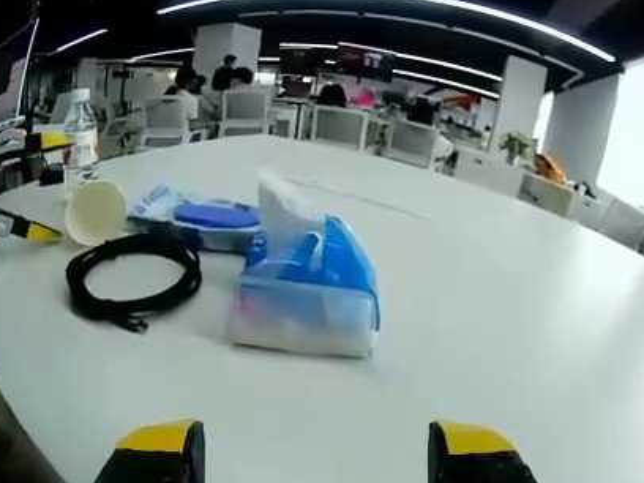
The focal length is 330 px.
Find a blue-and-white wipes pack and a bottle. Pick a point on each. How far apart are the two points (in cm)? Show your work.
Blue-and-white wipes pack: pixel (308, 283), depth ≈ 21.9 cm
Bottle: pixel (81, 122), depth ≈ 36.5 cm
Offset across the image ≈ 40.3 cm
Depth offset = 36.5 − 21.9 = 14.6 cm
Distance = √(offset across the image² + depth offset²) = √(40.3² + 14.6²) = 42.9 cm
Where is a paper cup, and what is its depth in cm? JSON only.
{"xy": [95, 212], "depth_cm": 31.7}
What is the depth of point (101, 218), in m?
0.324
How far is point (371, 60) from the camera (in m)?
3.310
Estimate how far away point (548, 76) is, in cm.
378.5
